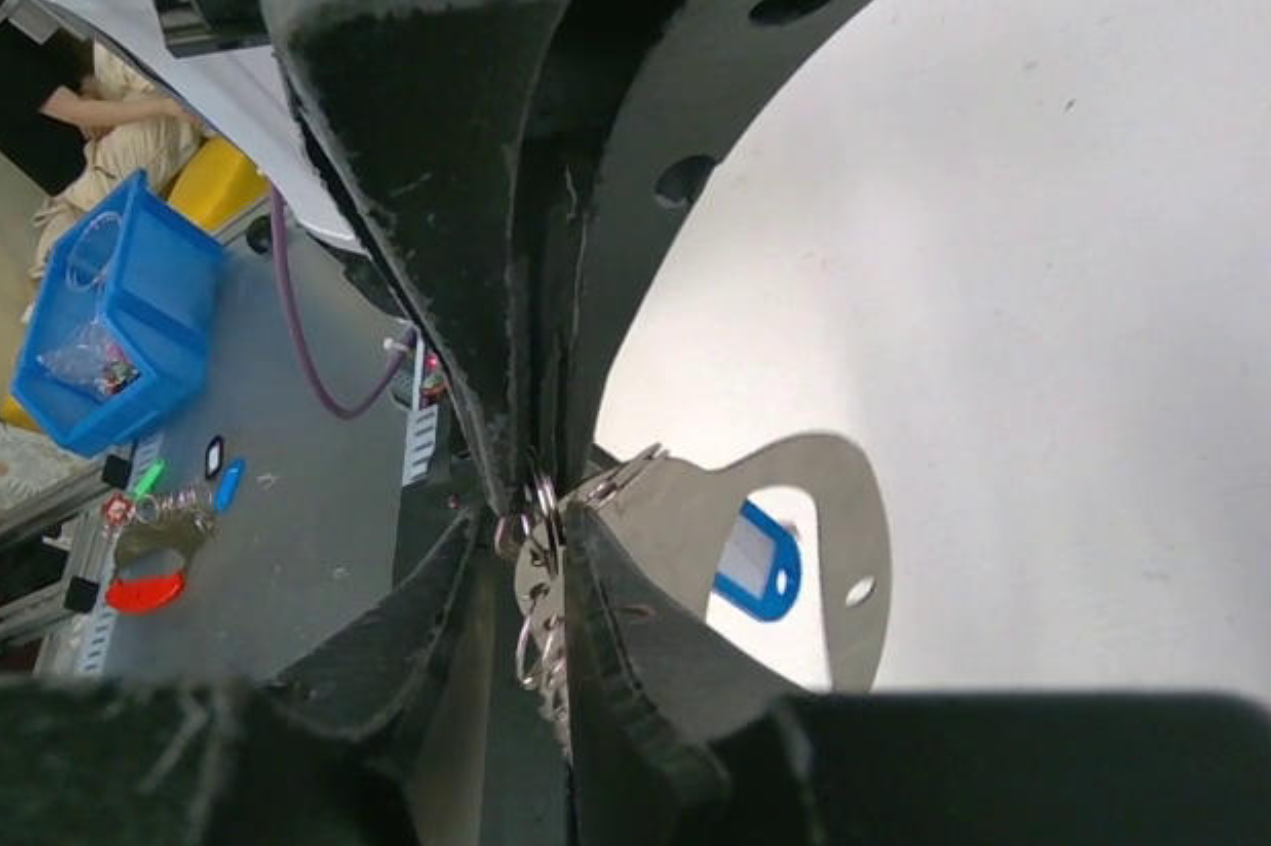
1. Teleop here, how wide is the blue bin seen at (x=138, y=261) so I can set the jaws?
roughly 24.0 centimetres
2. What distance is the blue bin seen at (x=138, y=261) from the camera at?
It's 82.0 centimetres away.
